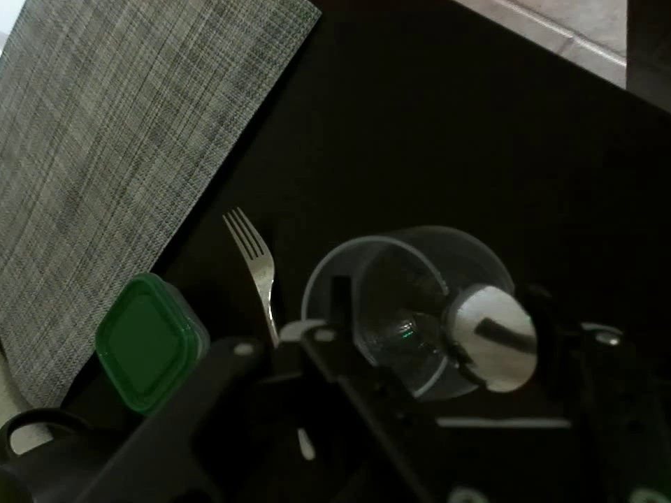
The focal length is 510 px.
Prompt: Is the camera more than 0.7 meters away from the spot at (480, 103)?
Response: no

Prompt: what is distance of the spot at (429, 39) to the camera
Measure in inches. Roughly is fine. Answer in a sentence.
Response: The distance between the lens and the spot at (429, 39) is 13 inches.

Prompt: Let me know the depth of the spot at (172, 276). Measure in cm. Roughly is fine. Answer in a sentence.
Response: The distance from the camera to the spot at (172, 276) is 43 centimeters.

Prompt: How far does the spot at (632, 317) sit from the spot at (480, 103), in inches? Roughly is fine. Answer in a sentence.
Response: In the real scene, the spot at (480, 103) and the spot at (632, 317) are separated by 6 inches, point to point.

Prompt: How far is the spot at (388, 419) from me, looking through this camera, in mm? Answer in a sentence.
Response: The estimated depth of the spot at (388, 419) from the camera is 88 millimeters.

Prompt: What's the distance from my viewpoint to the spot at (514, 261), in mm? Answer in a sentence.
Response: The spot at (514, 261) appears at a camera distance of 290 millimeters.

